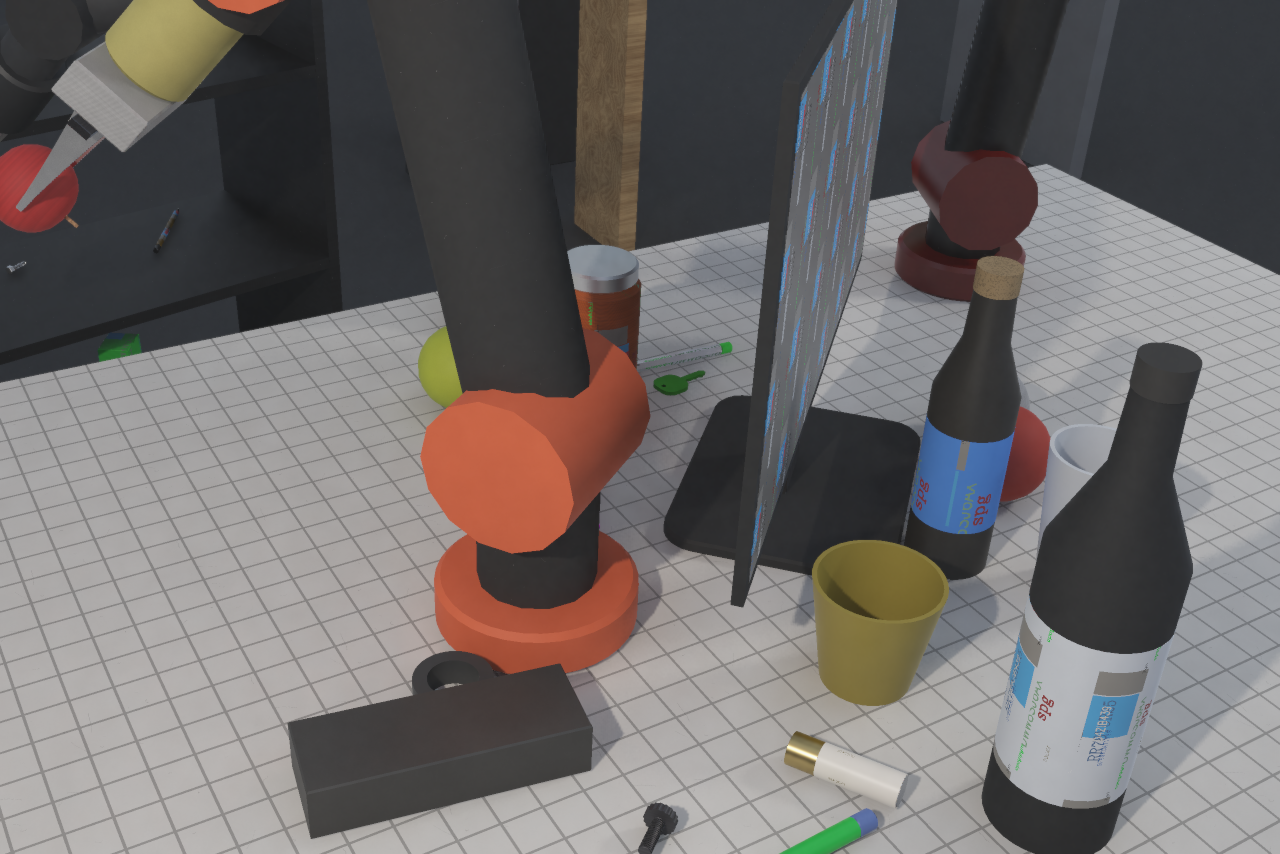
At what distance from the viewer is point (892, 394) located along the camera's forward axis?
1.258 meters

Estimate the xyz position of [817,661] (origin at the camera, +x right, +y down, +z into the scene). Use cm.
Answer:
(11.6, 15.3, 95.4)

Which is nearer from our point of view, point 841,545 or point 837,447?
point 841,545

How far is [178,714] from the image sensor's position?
34.82 inches

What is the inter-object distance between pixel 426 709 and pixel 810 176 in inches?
14.76

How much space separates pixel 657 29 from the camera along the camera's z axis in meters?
4.764

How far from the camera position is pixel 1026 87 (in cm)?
133.3

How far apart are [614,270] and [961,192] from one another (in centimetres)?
39.9

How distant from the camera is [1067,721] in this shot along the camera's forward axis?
77.0cm

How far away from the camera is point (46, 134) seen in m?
3.729

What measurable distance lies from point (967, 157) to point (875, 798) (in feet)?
2.354

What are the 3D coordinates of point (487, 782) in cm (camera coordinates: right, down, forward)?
(-8.7, 20.3, 83.3)

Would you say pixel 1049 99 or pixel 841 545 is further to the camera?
pixel 1049 99

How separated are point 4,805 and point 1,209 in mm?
393

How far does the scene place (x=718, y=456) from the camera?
1141 millimetres

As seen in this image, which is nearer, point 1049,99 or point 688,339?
point 688,339

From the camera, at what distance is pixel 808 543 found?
3.440 ft
